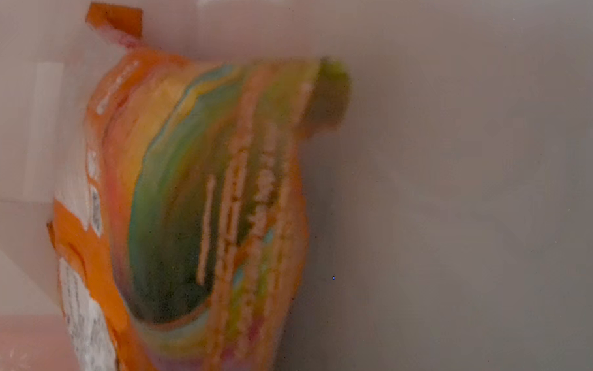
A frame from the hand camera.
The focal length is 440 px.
The scene depth at the spot at pixel (252, 332) is 7.6 cm.
The range from the camera to the spot at pixel (247, 228) is 7.2 cm.
The range from the camera to the spot at pixel (235, 158) is 7.0 cm.
